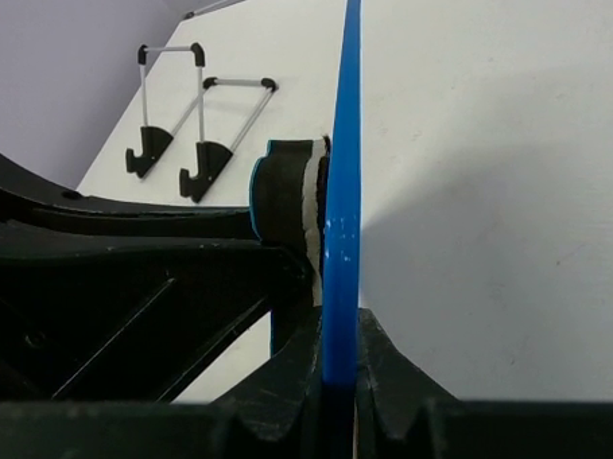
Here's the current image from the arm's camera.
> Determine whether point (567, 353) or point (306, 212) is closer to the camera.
Point (306, 212).
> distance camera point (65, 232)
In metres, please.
0.162m.
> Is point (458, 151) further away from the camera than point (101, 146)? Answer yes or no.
No.
